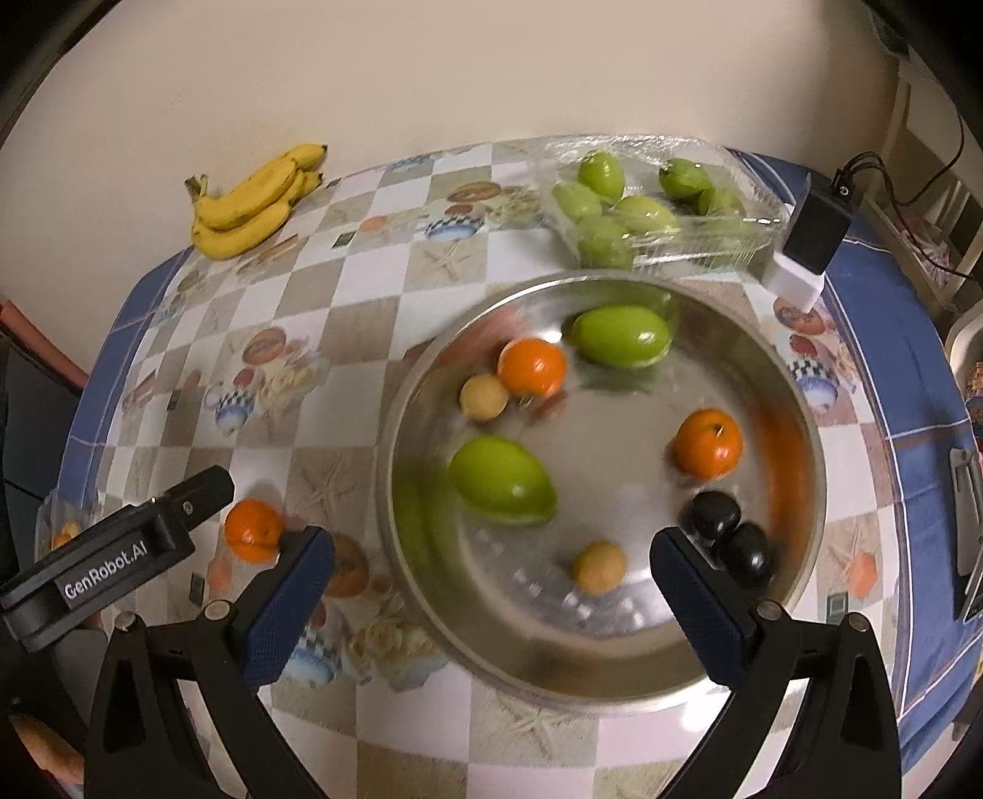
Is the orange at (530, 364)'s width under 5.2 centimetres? yes
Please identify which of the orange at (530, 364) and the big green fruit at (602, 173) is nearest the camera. the orange
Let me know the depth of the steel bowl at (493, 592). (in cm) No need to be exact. 18 centimetres
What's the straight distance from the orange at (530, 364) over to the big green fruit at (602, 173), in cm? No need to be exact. 19 centimetres
